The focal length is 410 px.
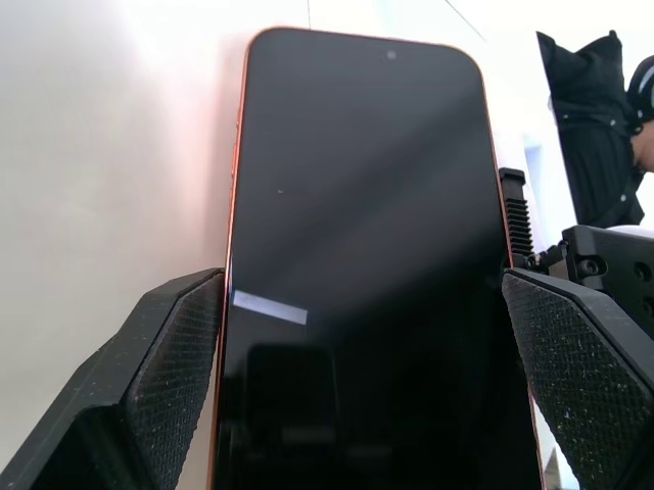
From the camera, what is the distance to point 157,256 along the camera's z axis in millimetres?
101

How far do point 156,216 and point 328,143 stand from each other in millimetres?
52

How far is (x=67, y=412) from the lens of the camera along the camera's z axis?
0.054m

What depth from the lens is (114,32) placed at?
11.0cm

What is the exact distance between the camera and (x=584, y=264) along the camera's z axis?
0.362 ft

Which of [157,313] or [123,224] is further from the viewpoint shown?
[123,224]

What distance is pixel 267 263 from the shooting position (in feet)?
0.339

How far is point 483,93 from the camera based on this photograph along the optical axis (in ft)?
0.460

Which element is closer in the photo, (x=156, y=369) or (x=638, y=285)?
(x=156, y=369)

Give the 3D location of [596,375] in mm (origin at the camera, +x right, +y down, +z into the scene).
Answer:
(45, 22, 66)

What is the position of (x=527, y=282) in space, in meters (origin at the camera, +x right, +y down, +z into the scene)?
(0.047, 0.008, 0.093)

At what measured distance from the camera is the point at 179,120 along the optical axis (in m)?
0.114

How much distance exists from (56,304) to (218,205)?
4.6 cm

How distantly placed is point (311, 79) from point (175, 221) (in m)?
0.060

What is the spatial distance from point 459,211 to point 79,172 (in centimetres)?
10.2

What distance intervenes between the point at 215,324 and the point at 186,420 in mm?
23

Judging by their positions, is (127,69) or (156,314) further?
(127,69)

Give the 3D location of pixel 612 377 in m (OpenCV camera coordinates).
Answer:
(0.045, 0.021, 0.062)

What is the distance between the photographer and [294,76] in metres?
0.123

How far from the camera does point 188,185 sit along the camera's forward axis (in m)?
0.111

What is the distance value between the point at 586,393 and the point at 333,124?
0.092 meters
